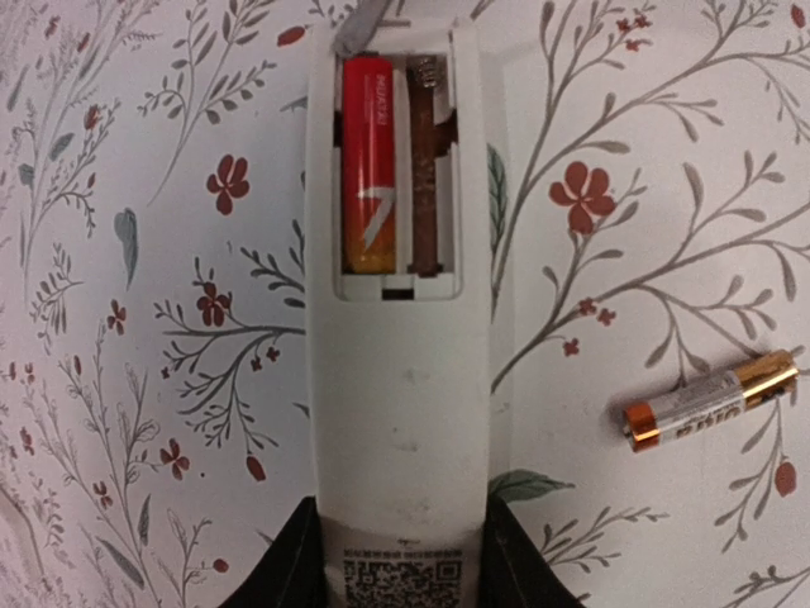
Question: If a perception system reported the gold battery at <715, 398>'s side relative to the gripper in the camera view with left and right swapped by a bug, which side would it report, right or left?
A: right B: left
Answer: B: left

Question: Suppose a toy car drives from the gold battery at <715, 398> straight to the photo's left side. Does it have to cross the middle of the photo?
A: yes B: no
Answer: A: yes

